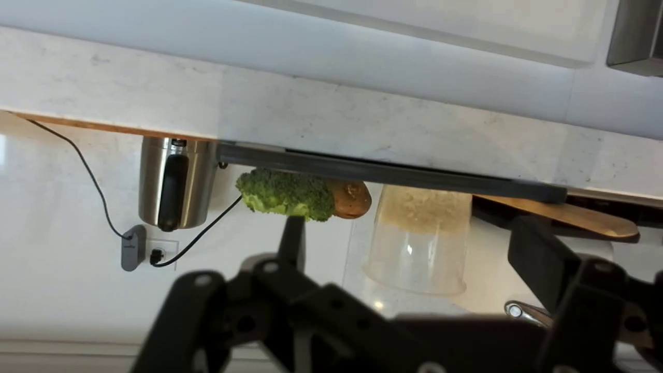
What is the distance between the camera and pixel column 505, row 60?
approx. 25.0 cm
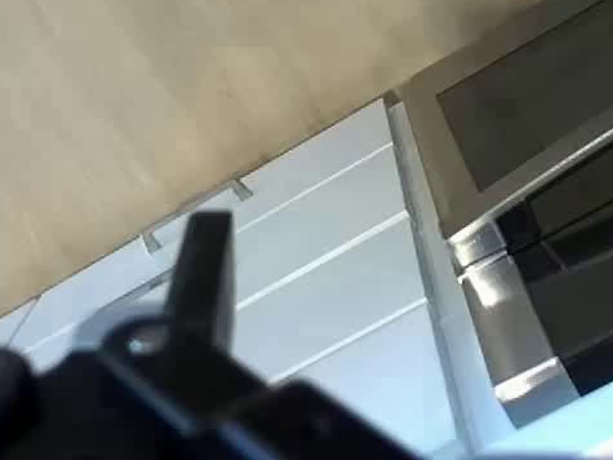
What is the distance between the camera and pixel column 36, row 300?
approx. 146.7 cm
